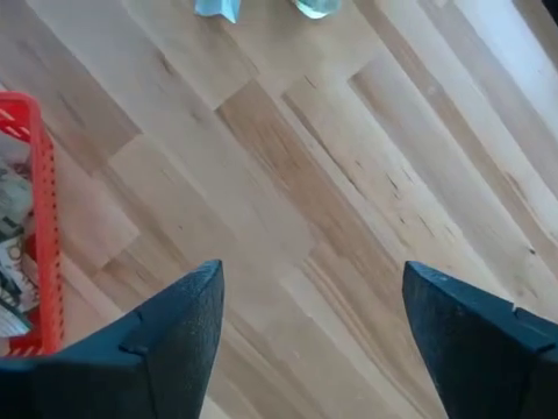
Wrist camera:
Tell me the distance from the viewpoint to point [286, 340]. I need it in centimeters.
Roughly 27.4 cm.
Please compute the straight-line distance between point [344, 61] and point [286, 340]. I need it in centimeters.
I'd say 20.9 cm.
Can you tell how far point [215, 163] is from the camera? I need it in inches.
It's 10.3 in away.
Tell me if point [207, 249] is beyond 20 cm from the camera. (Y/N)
Y
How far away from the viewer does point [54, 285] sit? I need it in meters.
It's roughly 0.209 m from the lens.
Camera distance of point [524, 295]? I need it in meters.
0.319 m, roughly.
